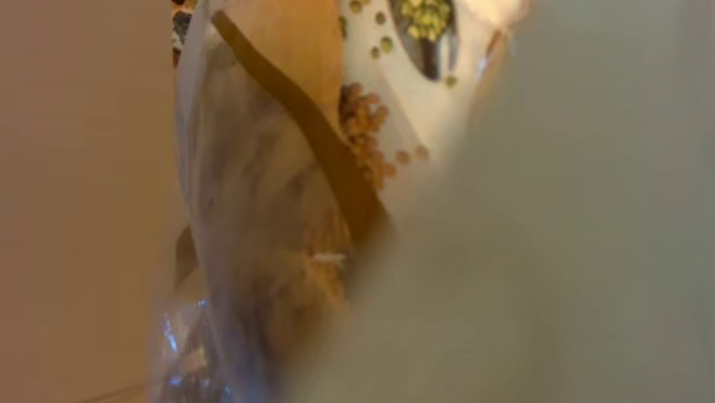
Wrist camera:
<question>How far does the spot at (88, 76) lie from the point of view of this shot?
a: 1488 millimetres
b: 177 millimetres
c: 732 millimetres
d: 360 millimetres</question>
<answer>d</answer>
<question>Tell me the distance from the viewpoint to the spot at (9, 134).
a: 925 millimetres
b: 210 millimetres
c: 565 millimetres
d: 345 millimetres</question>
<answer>d</answer>
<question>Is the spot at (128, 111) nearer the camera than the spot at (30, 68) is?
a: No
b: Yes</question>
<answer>a</answer>
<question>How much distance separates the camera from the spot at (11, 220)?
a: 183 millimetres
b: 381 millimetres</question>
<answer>b</answer>
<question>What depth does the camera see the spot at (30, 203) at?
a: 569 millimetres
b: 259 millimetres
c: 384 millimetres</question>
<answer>c</answer>
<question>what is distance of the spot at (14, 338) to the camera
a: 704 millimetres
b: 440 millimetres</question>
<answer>b</answer>
